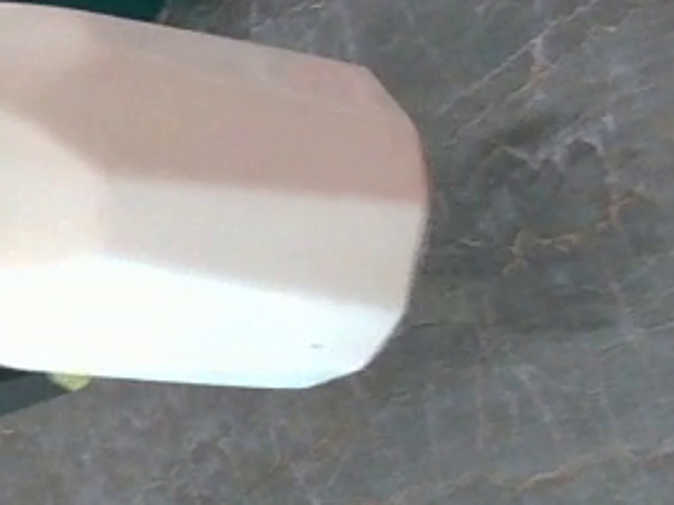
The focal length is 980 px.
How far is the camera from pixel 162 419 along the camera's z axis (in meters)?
0.392

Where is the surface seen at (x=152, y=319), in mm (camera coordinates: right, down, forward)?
(-37, 14, 194)

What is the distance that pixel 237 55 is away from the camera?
21.1 centimetres

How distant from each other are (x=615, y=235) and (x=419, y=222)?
85 mm

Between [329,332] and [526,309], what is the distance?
97mm

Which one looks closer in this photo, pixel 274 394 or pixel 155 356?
pixel 155 356

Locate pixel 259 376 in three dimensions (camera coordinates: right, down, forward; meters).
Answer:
(-0.018, 0.029, 0.225)

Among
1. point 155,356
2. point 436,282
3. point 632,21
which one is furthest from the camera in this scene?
point 436,282

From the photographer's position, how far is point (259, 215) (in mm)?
195

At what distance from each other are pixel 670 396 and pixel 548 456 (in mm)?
41

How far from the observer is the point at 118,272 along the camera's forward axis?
183mm

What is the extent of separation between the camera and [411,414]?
0.319m

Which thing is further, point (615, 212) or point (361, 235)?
point (615, 212)

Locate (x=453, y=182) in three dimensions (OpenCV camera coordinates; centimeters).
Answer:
(3.6, -2.2, 30.9)

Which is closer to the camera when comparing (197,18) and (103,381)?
(197,18)

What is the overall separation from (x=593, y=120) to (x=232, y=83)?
0.405ft

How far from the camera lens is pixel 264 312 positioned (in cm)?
20.5

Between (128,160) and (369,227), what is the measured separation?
5.5cm

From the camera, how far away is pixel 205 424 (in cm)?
37.8

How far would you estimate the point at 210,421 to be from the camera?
37.6cm

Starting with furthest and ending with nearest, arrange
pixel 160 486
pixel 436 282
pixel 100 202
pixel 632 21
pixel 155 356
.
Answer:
pixel 160 486, pixel 436 282, pixel 632 21, pixel 155 356, pixel 100 202

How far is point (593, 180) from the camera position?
0.282 m

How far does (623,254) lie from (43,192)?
0.168 m
